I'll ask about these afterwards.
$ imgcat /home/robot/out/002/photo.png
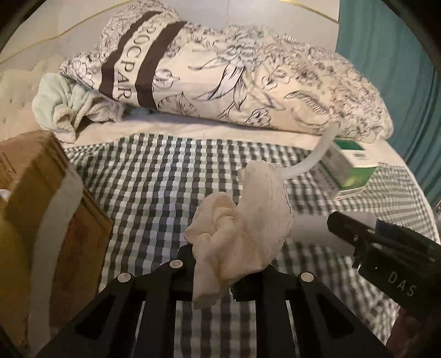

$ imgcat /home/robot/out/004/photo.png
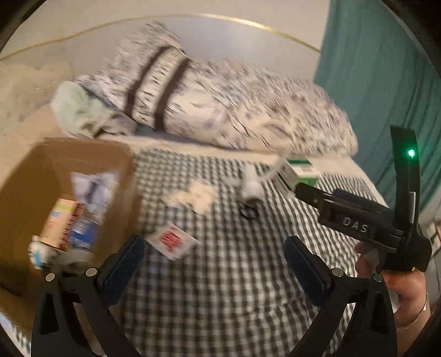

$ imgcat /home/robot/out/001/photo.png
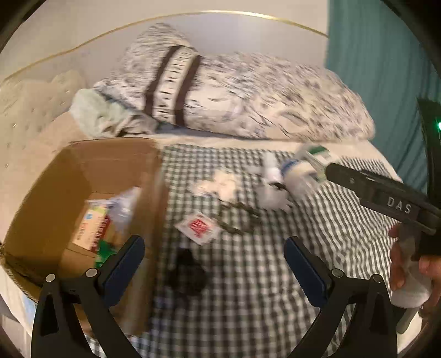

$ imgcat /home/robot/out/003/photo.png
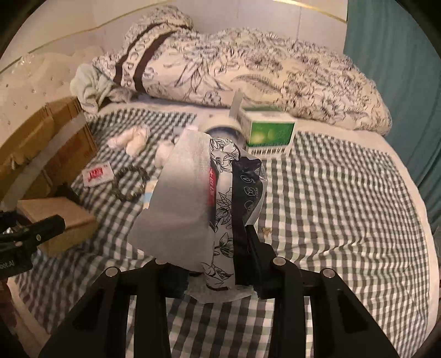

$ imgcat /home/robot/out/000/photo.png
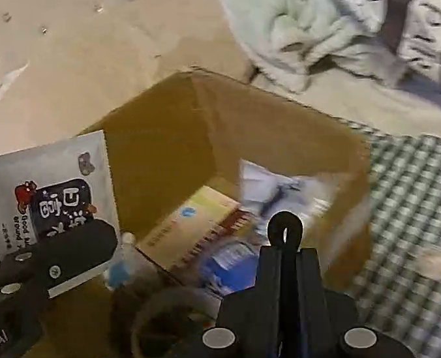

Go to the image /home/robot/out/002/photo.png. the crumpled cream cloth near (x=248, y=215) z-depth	0.073 m
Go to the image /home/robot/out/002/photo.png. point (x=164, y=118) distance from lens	0.386 m
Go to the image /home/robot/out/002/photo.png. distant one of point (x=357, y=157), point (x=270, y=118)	point (x=270, y=118)
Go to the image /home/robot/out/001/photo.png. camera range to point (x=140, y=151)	0.253 m
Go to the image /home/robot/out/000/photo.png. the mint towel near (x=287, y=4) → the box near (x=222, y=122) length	0.304 m
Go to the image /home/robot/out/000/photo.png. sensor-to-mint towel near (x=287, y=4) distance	0.594 m
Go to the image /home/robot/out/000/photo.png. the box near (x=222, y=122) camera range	0.409 m
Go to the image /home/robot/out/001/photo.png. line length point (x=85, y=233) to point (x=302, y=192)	0.449 m
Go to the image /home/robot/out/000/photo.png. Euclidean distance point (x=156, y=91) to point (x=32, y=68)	0.329 m
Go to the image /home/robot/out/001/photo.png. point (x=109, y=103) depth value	0.473 m
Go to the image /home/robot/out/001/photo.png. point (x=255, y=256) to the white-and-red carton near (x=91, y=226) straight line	0.298 m
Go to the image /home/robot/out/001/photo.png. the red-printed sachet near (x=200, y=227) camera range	0.292 m
